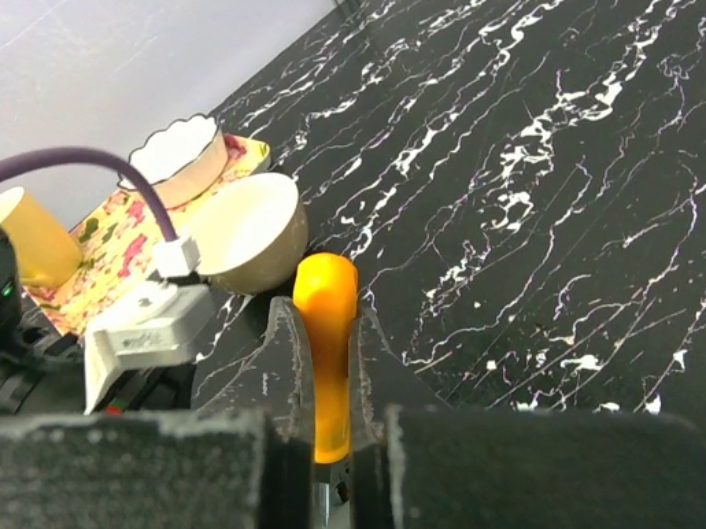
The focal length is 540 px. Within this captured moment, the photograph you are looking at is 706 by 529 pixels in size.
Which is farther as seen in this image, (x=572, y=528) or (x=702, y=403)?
(x=702, y=403)

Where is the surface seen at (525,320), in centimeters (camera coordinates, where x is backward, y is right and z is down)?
(-35.0, 11.2, 3.6)

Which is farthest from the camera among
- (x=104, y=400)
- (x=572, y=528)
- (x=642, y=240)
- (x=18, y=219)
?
(x=18, y=219)

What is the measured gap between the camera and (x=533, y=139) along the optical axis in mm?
459

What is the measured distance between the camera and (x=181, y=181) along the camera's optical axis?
594 mm

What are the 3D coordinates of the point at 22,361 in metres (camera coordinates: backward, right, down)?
(-0.272, -0.170, 0.050)

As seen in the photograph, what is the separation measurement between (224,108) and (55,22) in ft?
0.766

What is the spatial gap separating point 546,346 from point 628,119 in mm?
216

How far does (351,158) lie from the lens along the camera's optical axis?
0.552 metres

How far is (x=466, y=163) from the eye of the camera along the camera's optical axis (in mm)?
473

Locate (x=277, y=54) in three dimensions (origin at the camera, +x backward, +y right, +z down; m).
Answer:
(-0.858, -0.122, -0.341)

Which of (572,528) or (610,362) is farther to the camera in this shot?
(610,362)

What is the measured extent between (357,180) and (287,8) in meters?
0.465

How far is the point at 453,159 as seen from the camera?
0.485m

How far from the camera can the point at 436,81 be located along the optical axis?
1.915ft

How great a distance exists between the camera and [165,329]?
242mm

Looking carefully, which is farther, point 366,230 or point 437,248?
point 366,230

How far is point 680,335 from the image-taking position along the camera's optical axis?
30.3cm

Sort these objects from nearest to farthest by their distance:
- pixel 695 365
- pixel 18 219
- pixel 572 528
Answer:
pixel 572 528 < pixel 695 365 < pixel 18 219

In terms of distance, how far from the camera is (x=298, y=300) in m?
0.128

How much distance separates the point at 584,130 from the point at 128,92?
23.83 inches

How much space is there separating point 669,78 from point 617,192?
0.440ft

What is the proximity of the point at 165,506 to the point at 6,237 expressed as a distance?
260mm
